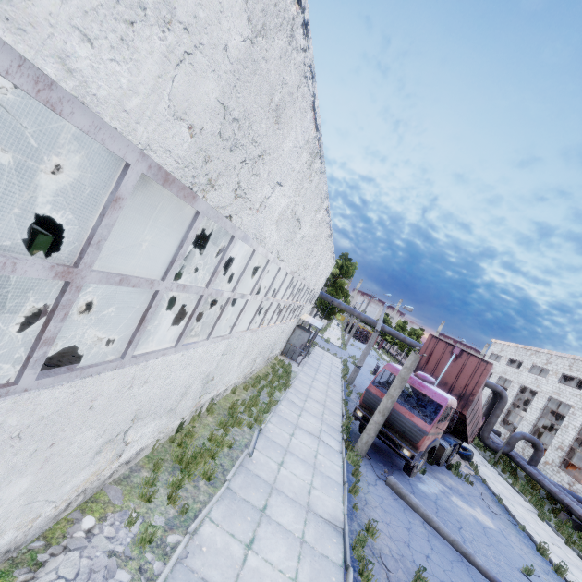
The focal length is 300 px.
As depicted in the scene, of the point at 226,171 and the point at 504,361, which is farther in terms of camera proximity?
the point at 504,361

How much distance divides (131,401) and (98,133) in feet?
13.0

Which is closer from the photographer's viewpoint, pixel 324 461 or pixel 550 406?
pixel 324 461

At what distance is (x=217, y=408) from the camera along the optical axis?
971cm

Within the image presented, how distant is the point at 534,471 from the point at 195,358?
26.0m

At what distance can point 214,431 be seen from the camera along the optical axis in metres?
8.46

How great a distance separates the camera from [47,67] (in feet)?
5.77

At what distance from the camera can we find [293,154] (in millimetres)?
5665

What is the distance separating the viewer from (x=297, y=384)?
1623 centimetres

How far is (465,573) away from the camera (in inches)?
320

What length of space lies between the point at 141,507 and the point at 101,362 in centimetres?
340

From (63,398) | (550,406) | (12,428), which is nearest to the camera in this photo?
(12,428)

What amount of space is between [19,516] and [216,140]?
5.09 metres

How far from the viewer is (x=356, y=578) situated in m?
6.14

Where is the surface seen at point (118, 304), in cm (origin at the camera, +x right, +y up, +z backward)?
(-803, -63, -1380)

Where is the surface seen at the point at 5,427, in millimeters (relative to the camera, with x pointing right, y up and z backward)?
(-2645, -1261, -2738)

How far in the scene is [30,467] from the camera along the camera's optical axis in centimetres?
332

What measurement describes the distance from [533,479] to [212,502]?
2467cm

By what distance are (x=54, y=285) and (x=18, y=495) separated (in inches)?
442

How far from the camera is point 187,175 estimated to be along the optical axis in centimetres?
329

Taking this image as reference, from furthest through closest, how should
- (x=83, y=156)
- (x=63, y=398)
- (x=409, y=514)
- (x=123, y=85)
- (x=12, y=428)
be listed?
(x=83, y=156)
(x=409, y=514)
(x=63, y=398)
(x=12, y=428)
(x=123, y=85)

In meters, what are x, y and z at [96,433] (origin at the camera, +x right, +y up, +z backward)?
(-2.77, -2.03, -4.21)

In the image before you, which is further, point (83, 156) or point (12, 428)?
point (83, 156)
